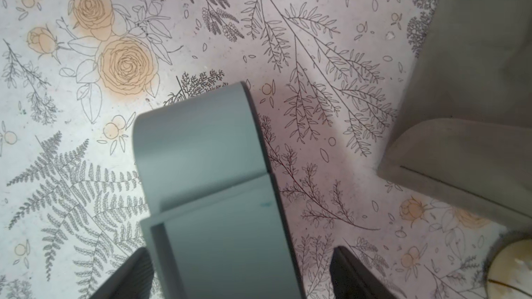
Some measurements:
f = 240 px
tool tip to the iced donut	22.4 centimeters
